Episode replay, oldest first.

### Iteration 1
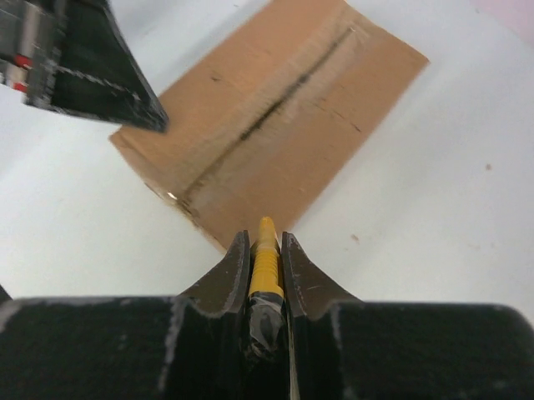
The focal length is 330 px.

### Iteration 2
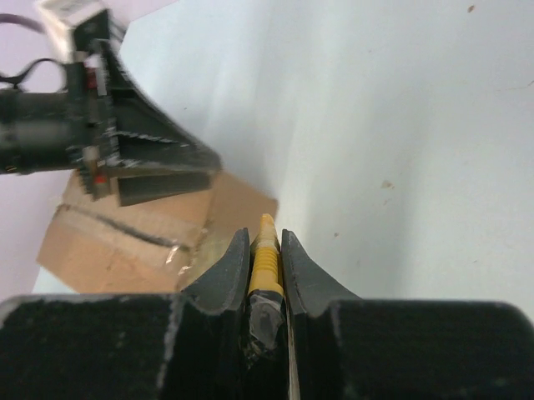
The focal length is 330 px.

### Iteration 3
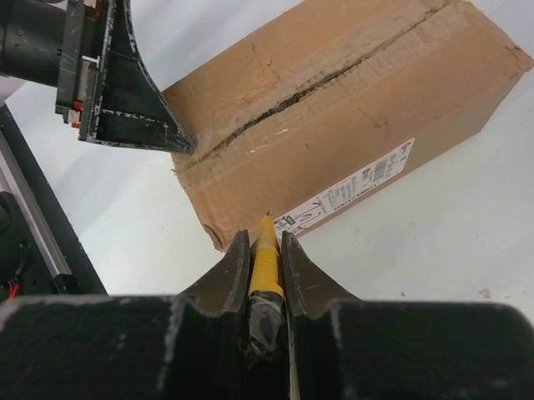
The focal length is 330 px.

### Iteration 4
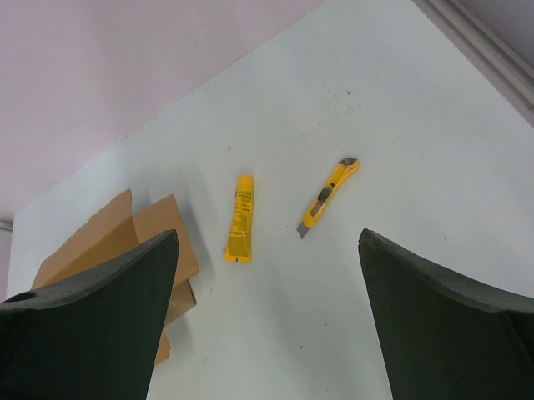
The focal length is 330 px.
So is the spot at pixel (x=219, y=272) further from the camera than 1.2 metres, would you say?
No

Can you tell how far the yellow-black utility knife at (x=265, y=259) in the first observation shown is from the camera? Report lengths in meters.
Roughly 0.111 metres

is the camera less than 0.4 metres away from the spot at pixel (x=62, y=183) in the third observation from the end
No

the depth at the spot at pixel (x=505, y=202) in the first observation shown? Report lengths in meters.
Roughly 0.385 metres

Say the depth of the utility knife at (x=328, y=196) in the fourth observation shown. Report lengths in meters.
Roughly 0.502 metres

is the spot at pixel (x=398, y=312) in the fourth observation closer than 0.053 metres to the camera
No

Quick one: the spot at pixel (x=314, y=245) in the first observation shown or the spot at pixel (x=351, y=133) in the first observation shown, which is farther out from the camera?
The spot at pixel (x=314, y=245) in the first observation shown

